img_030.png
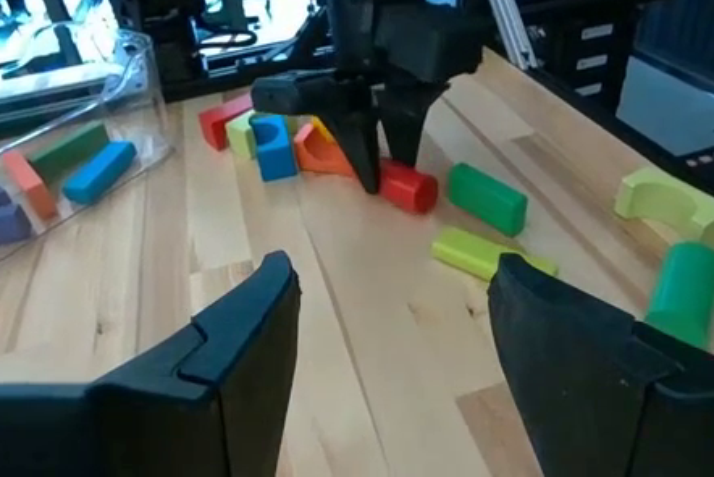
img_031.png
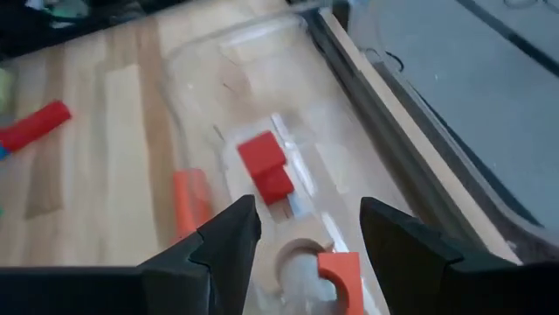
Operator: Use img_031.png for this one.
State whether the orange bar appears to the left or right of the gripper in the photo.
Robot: left
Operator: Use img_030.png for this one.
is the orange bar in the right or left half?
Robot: left
